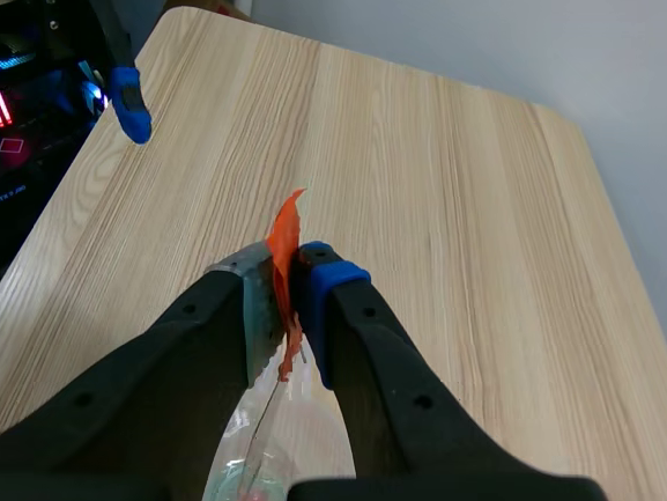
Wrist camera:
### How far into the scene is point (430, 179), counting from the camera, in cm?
49.8 centimeters

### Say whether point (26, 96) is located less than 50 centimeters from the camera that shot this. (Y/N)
N

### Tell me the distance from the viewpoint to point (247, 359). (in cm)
11.0 centimeters

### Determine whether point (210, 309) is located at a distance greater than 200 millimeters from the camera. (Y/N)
N

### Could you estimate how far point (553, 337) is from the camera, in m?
0.410 meters

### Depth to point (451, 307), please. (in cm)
40.6 centimeters

